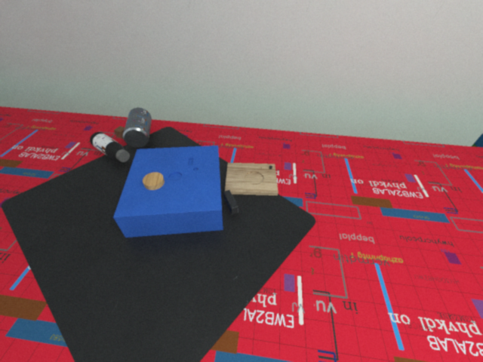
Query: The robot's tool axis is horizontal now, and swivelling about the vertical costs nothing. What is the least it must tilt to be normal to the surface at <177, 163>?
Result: Roughly 90°.
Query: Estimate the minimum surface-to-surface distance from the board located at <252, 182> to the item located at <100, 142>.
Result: Roughly 26 cm.
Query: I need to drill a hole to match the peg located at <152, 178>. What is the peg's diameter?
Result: Roughly 4 cm.
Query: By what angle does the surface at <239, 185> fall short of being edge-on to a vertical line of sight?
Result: Roughly 90°.
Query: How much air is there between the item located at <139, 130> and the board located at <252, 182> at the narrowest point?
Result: Roughly 24 cm.
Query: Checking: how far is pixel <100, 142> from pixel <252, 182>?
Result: Roughly 41 cm.
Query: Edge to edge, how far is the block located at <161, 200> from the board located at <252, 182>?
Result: Roughly 1 cm.
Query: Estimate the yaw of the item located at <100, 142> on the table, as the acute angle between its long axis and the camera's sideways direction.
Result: Roughly 37°.
